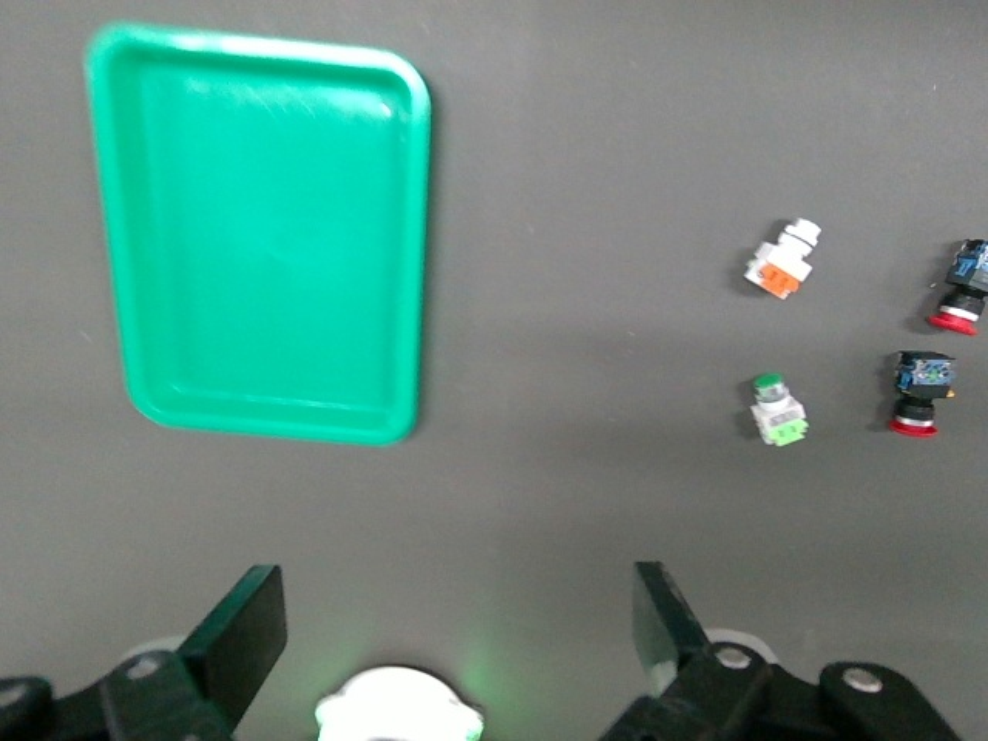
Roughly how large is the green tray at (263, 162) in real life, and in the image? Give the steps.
Actual size ≈ 33.3 cm
Edges: (243, 431), (261, 39)
Size in pixels = √((261 - 243)² + (431 - 39)²) = 392 px
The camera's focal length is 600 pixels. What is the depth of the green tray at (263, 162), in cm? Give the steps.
Depth = focal length · actual size / size in pixels = 600 · 33.3 / 392 = 51.0 cm
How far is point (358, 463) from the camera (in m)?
0.602
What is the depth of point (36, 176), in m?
0.515
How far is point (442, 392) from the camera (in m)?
0.574
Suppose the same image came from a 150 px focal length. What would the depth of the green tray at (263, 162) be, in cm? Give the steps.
Depth = focal length · actual size / size in pixels = 150 · 33.3 / 392 = 12.7 cm
